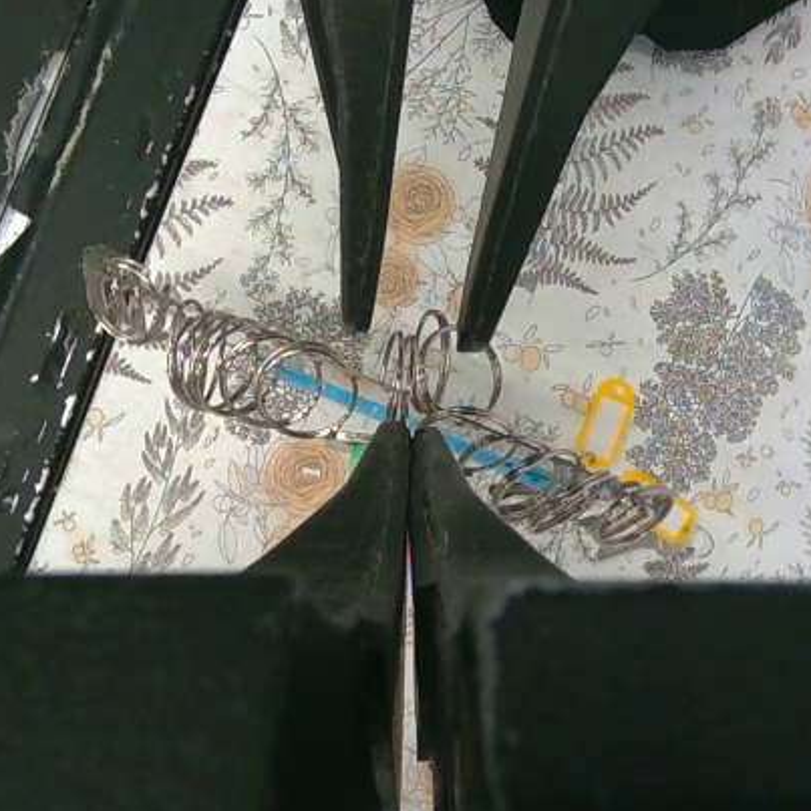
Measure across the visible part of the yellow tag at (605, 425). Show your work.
Real size ~ 4.9 cm
Opposite edges: (591, 469), (621, 381)
Size in the image = sqrt((621 - 591)**2 + (469 - 381)**2) = 93 px
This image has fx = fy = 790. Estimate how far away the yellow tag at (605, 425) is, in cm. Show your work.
Distance from the camera = focal length * real size / size in the image = 790 * 4.9 / 93 = 41.6 cm
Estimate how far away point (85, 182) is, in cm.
37.5
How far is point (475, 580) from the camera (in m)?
0.078
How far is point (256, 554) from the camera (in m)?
0.385
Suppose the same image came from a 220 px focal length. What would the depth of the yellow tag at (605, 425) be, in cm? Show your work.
Distance from the camera = focal length * real size / size in the image = 220 * 4.9 / 93 = 11.6 cm
